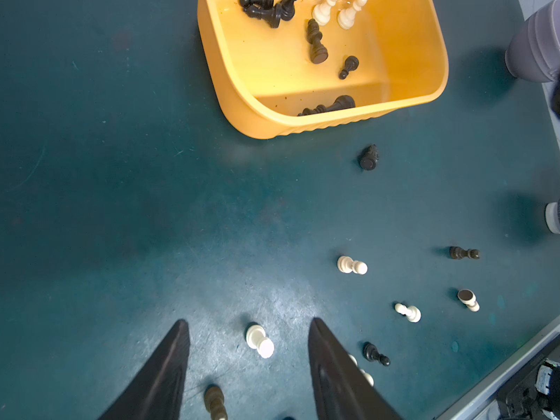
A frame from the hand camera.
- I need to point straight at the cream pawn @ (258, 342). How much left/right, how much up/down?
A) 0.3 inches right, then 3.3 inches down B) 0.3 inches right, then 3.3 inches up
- A)
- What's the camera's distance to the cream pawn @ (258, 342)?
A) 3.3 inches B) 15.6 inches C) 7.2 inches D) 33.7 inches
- C)
